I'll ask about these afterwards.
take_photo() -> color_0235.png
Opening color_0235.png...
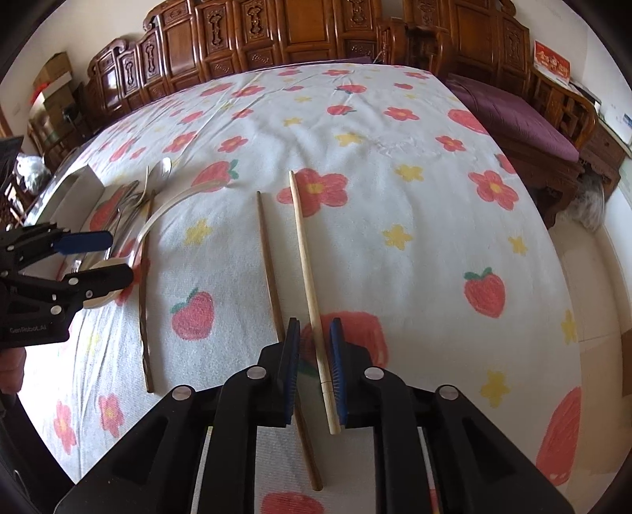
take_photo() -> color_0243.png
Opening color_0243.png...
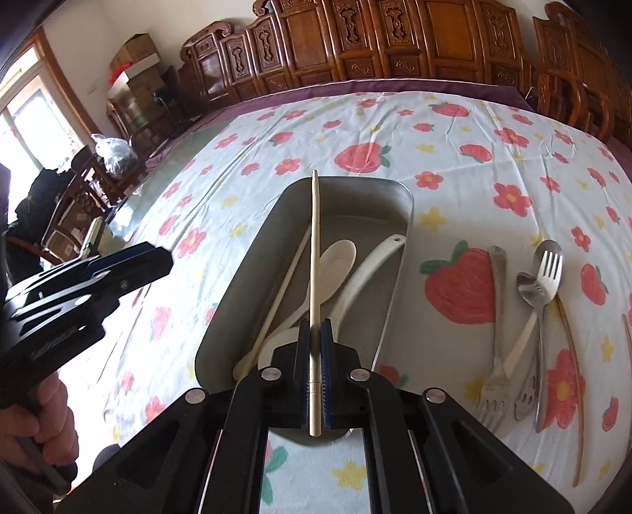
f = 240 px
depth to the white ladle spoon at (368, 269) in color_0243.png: 20.0 cm.
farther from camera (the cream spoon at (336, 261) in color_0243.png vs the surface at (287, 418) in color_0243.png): The cream spoon at (336, 261) in color_0243.png.
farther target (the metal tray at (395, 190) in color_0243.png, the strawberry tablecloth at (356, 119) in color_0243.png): The strawberry tablecloth.
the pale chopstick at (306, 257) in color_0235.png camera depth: 15.4 cm.
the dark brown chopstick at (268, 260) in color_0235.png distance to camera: 15.6 cm.
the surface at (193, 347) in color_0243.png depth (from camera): 22.5 cm.
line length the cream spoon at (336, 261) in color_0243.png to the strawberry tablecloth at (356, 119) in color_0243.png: 33.4 cm.
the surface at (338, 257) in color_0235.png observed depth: 15.3 cm.
